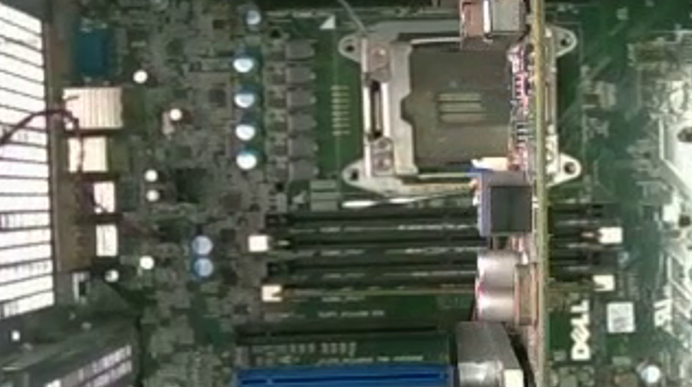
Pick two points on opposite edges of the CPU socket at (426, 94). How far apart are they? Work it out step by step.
Physical size ~ 7.4 cm
Opposite edges: (424, 22), (430, 193)
Size in the image = sqrt((430 - 424)**2 + (193 - 22)**2) = 171 px
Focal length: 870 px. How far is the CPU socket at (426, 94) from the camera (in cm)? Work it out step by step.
Depth = focal length * physical size / size in the image = 870 * 7.4 / 171 = 37.6 cm
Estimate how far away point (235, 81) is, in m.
0.373
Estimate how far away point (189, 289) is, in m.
0.376
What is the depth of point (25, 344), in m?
0.303
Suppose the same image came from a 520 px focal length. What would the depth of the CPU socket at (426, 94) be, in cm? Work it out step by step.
Depth = focal length * physical size / size in the image = 520 * 7.4 / 171 = 22.5 cm
